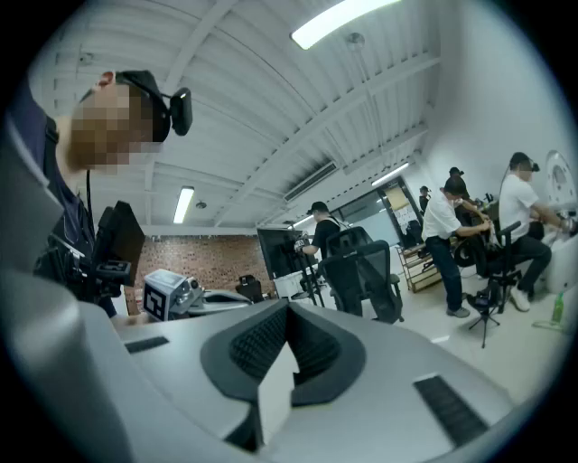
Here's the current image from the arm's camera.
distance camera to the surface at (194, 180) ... 206.1 centimeters
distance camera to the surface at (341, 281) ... 96.2 centimeters
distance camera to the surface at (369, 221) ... 425.1 centimeters
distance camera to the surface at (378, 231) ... 408.1 centimeters
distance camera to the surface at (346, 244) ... 86.8 centimeters
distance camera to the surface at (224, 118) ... 132.6 centimeters
